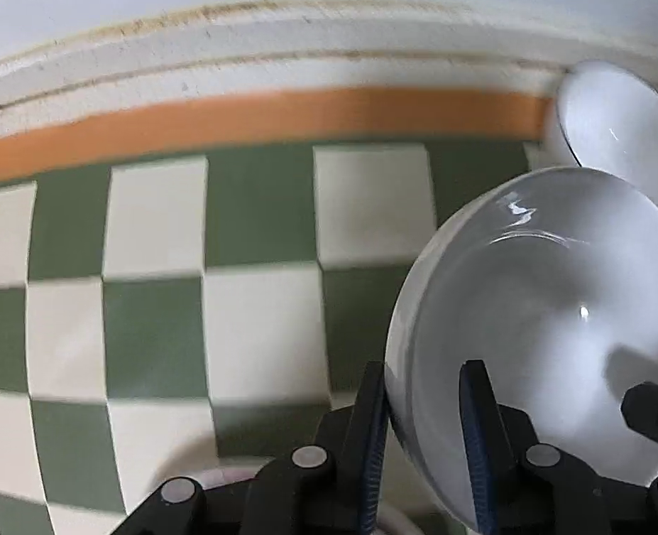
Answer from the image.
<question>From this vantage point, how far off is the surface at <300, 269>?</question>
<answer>28.5 centimeters</answer>
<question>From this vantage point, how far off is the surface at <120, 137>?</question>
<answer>30.7 centimeters</answer>
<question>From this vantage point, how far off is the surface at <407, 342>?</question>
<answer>10.3 centimeters</answer>
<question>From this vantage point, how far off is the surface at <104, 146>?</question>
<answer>30.6 centimeters</answer>
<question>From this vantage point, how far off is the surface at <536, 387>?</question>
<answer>14.8 centimeters</answer>
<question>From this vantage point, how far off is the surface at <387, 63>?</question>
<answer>31.7 centimeters</answer>
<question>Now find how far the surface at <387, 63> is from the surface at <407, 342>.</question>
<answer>28.1 centimeters</answer>
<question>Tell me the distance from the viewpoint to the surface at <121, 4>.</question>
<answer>26.5 centimeters</answer>
